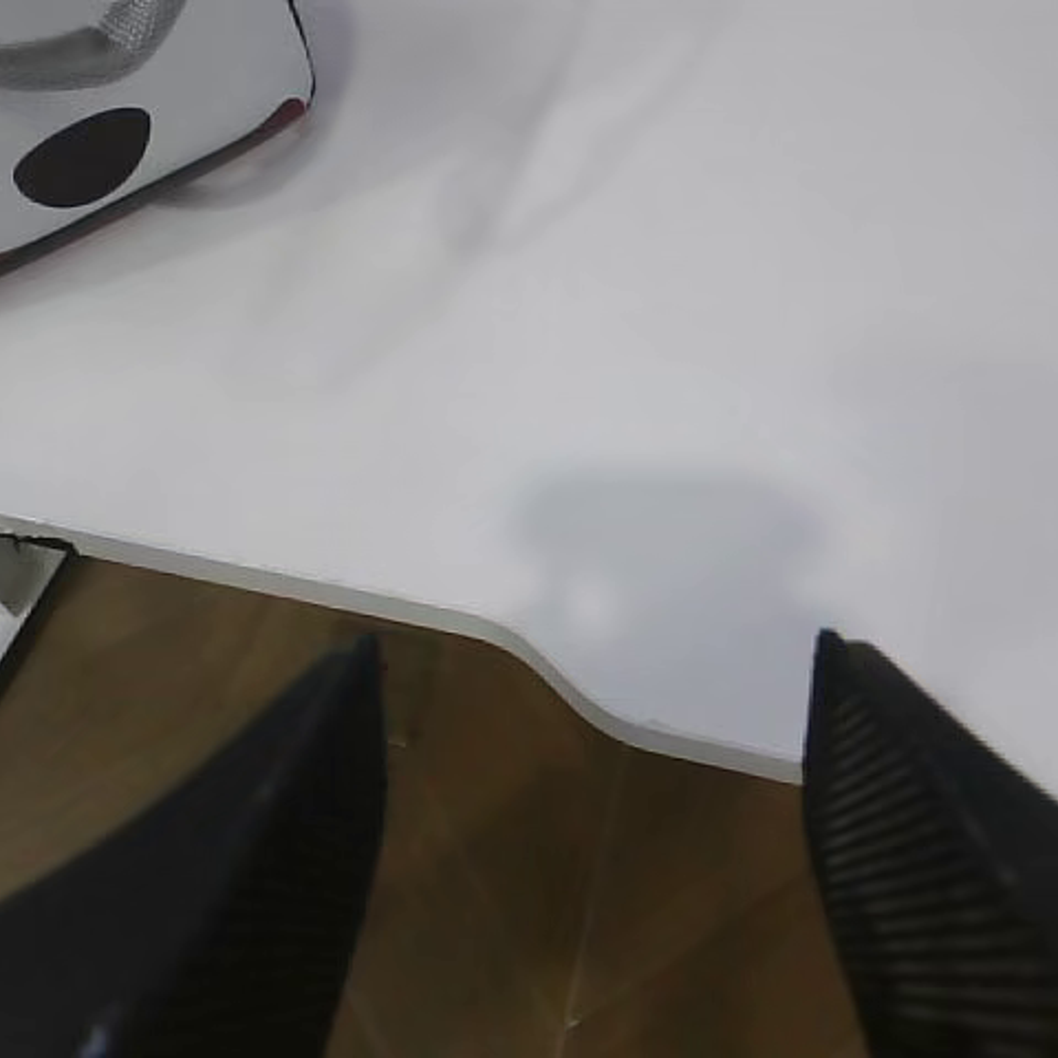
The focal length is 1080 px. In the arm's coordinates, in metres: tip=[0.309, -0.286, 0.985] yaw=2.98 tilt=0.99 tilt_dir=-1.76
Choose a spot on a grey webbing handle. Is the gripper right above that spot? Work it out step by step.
Grey webbing handle: at (102, 54)
Going straight down, the gripper lands at: (544, 986)
Offset right in the image ~ -0.132 m
Offset up in the image ~ 0.232 m
Image right, in the arm's axes = (cos(yaw), sin(yaw)) = (cos(2.98), sin(2.98)) = (-0.987, 0.161)
Image up, in the arm's axes = (-sin(yaw), cos(yaw)) = (-0.161, -0.987)
Move = offset right * image right + offset up * image up = -0.132 * (-0.987, 0.161) + 0.232 * (-0.161, -0.987) = (0.093, -0.250) m
Goal = tip + move = (0.309, -0.286) + (0.093, -0.250) = (0.402, -0.536) m
Distance to move = sqrt(0.093**2 + (-0.250)**2) = 0.267 m
Lined up (within 0.02 m)? 0.267 >= 0.02, so no
